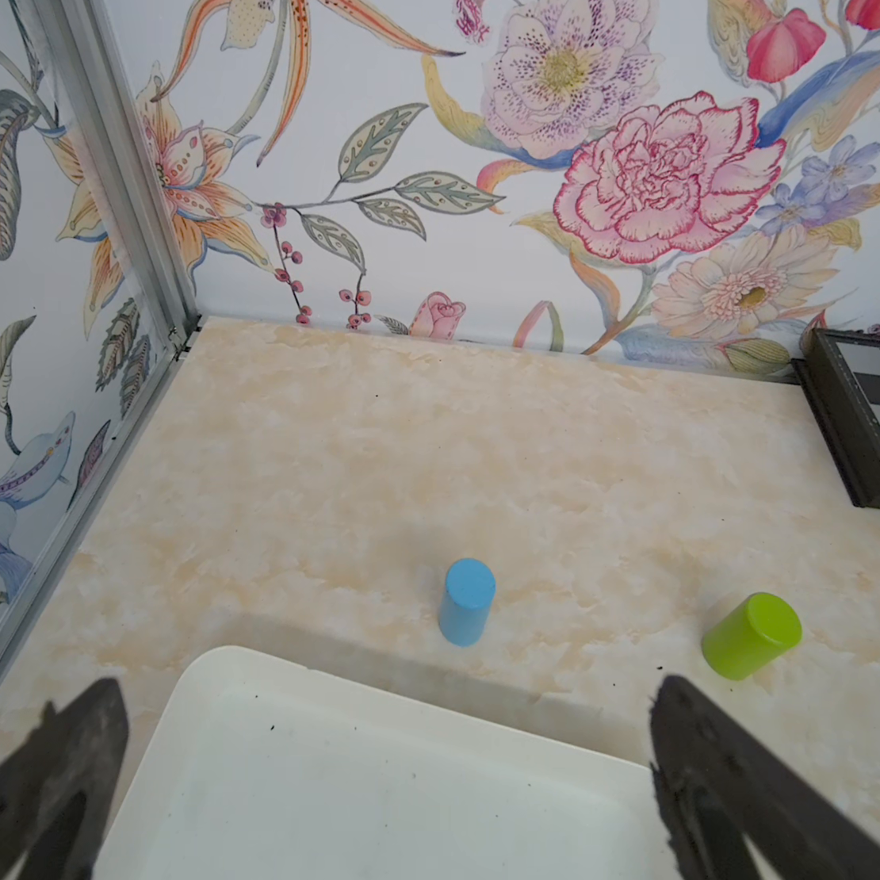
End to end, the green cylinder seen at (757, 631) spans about 6 cm.
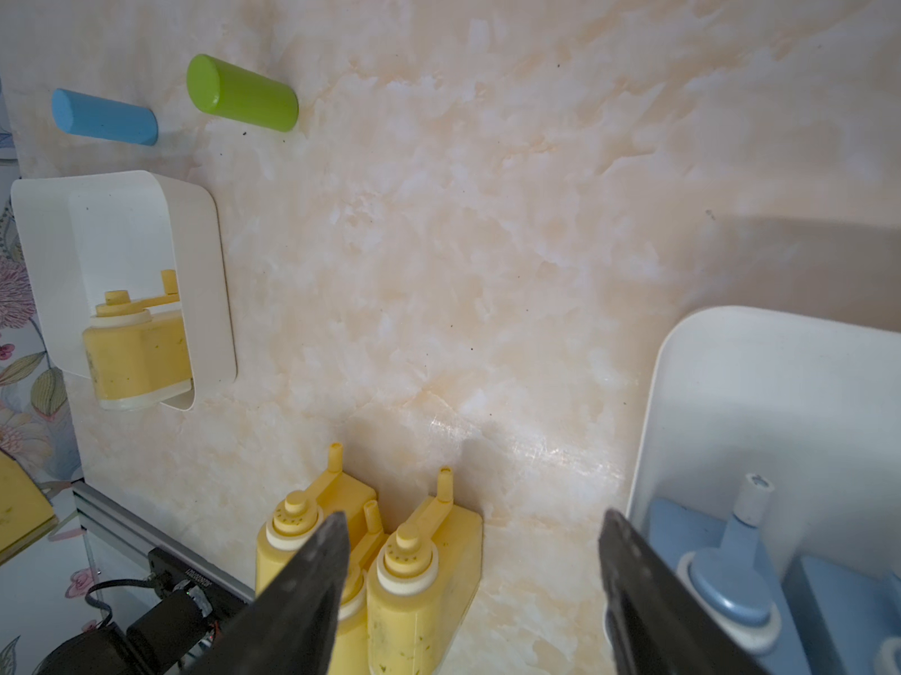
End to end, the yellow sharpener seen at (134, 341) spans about 9 cm.
